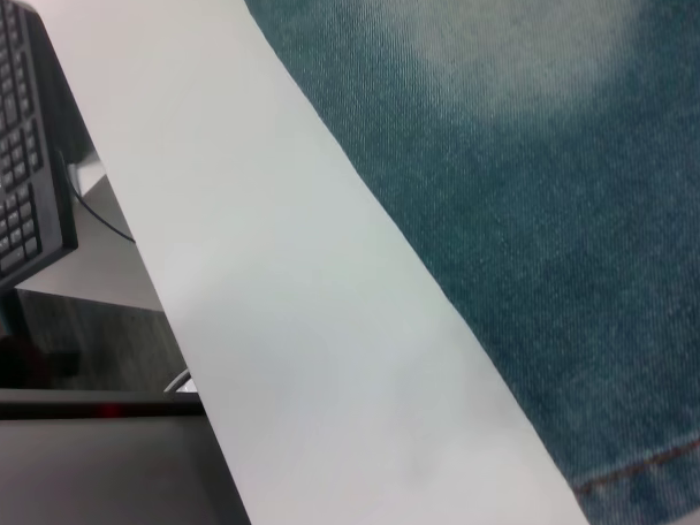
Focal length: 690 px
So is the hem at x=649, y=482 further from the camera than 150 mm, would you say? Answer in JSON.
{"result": true}
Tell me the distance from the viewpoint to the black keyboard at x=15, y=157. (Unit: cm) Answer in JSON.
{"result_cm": 66.8}
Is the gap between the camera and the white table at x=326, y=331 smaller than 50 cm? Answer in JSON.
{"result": true}
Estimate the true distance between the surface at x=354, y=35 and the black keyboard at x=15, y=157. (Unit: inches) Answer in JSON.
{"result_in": 19.9}
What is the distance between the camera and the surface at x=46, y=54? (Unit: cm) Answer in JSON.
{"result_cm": 68.7}
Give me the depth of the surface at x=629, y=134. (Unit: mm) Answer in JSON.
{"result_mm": 216}
